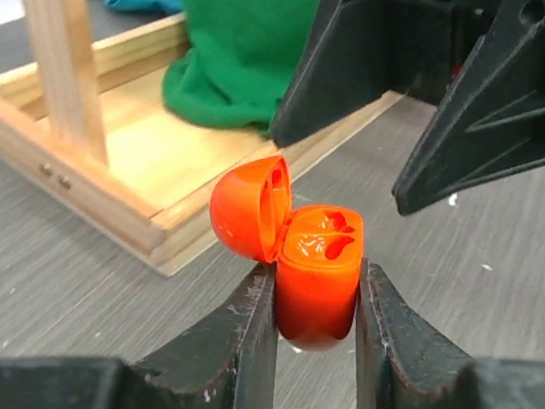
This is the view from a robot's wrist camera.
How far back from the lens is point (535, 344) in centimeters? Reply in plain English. From the lens, point (535, 344) is about 37.0 cm away.
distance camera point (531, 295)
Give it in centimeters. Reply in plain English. Point (531, 295) sits 40.7 cm from the camera.
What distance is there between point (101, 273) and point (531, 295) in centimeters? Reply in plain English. The vector from point (101, 273) to point (531, 295) has a length of 33.3 cm.
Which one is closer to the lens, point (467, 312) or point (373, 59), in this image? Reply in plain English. Between point (467, 312) and point (373, 59), the one more in the foreground is point (373, 59).
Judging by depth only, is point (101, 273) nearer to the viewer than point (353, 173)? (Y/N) Y
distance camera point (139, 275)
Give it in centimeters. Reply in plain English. The range from the camera to point (139, 275) is 38.6 cm.
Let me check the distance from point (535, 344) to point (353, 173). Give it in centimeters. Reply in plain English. The direct distance between point (535, 344) and point (353, 173) works out to 22.0 cm.
